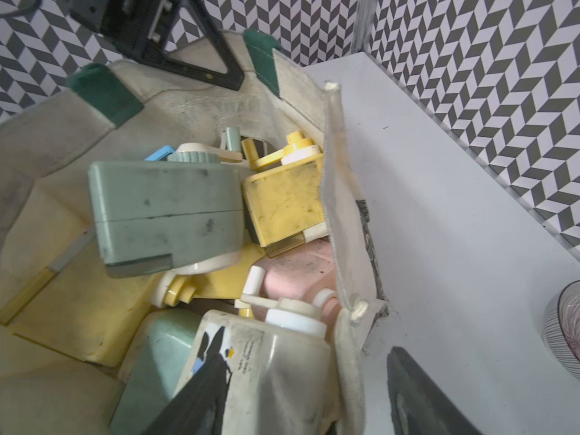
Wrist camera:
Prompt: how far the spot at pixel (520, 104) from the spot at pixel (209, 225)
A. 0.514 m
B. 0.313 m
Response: A

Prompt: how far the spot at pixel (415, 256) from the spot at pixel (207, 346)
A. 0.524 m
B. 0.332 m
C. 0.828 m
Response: B

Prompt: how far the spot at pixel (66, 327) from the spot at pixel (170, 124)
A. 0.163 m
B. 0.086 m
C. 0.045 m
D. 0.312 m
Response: A

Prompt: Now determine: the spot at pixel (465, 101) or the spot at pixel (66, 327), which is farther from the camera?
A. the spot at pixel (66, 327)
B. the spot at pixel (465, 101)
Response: B

